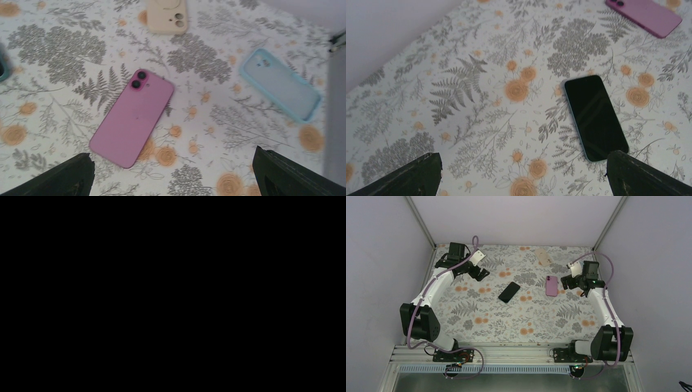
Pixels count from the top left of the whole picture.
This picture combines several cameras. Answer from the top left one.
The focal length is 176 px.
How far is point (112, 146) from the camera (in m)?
0.250
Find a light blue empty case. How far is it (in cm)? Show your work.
Position in the image: (280, 83)
Edges: (248, 57), (314, 111)
Span in the image = sqrt((314 - 248)^2 + (111 - 57)^2) = 85 px
Real span: about 15.4 cm
Depth = focal length * real span / span in the image = 176 * 15.4 / 85 = 31.9 cm
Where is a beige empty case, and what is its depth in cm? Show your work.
Position in the image: (167, 15)
Edges: (147, 17), (187, 17)
Span in the image = 187 - 147 = 40 px
Real span: about 7.7 cm
Depth = focal length * real span / span in the image = 176 * 7.7 / 40 = 33.9 cm
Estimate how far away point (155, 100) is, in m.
0.279
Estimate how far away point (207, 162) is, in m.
0.266
